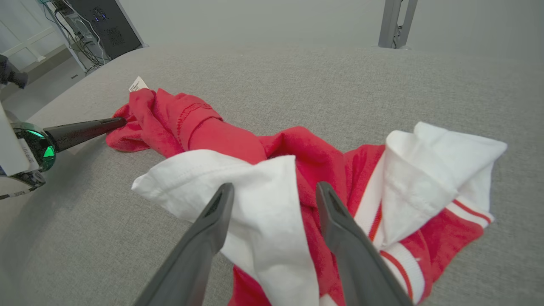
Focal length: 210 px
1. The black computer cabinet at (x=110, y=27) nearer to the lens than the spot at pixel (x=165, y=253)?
no
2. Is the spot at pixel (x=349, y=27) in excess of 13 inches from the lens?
yes
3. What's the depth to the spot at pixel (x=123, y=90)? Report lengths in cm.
35.3 centimeters
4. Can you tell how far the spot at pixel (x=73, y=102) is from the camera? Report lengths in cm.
38.1 centimeters
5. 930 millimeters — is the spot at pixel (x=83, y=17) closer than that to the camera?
no
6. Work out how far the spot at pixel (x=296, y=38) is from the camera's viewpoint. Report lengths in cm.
62.6 centimeters
